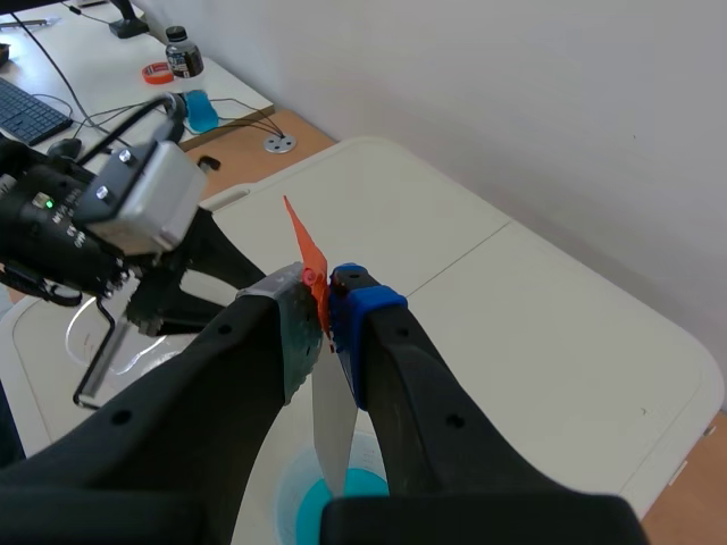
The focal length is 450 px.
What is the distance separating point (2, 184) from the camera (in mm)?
226

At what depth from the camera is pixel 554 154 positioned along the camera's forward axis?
2.014 ft

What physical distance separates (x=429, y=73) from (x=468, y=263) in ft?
1.225

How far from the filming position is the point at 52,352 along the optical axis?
1.418ft

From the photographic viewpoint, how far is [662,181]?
0.521m

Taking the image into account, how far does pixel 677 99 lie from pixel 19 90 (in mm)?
1424

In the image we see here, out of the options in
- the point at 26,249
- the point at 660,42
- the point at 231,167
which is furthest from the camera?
the point at 231,167

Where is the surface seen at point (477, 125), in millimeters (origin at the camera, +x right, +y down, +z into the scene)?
(166, -226, 689)

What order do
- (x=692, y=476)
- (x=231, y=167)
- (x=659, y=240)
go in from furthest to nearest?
(x=231, y=167) > (x=659, y=240) > (x=692, y=476)

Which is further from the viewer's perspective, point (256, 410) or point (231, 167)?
point (231, 167)

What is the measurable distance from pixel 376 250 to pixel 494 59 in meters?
0.328

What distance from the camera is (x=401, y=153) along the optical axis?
629 mm

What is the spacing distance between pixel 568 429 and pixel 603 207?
344 mm

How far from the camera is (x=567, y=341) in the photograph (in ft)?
1.425

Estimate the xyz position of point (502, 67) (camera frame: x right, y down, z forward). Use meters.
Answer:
(0.181, -0.278, 0.605)

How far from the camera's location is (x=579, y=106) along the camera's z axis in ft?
1.809

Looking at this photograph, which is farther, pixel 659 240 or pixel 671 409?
pixel 659 240

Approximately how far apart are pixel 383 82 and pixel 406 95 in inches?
2.29

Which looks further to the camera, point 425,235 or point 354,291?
point 425,235

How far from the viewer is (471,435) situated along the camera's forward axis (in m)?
0.063

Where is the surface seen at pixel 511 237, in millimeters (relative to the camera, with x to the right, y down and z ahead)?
(166, -38, 523)

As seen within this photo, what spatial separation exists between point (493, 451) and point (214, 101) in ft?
3.982

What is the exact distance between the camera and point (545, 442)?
0.373m
